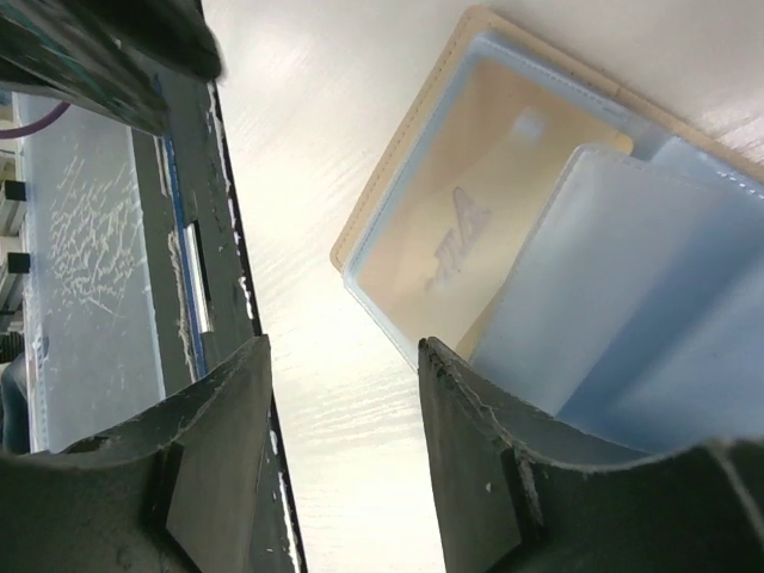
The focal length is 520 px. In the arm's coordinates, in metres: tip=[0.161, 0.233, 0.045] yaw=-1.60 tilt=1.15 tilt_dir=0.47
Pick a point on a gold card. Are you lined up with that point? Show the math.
Gold card: pixel (437, 263)
Spot straight below the gripper: (431, 340)
Error right in the picture ≈ 0.010 m
Error up in the picture ≈ 0.025 m
Picture right, in the arm's axes = (cos(yaw), sin(yaw)) = (cos(-1.60), sin(-1.60)) = (-0.029, -1.000)
Picture up, in the arm's axes = (-sin(yaw), cos(yaw)) = (1.000, -0.029)
Move = error right · picture right + error up · picture up = 0.010 · (-0.029, -1.000) + 0.025 · (1.000, -0.029) = (0.025, -0.011) m
Goal = tip + move = (0.161, 0.233) + (0.025, -0.011) = (0.186, 0.222) m
Length of the move = √(0.025² + (-0.011)²) = 0.027 m
Lined up (within 0.02 m)? 0.027 ≥ 0.02, so no
